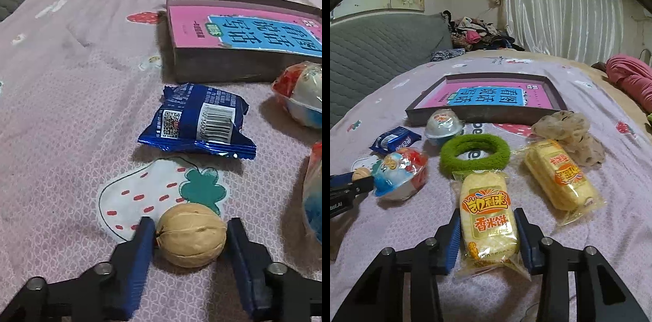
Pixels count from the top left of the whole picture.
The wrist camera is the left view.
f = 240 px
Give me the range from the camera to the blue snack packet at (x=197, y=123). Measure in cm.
Approximately 14.1 centimeters.
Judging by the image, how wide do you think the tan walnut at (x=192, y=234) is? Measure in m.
I'd put it at 0.033 meters.
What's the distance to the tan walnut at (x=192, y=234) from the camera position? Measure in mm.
Around 102 millimeters.
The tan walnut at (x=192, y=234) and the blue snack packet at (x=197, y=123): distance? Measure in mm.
I get 68 millimeters.
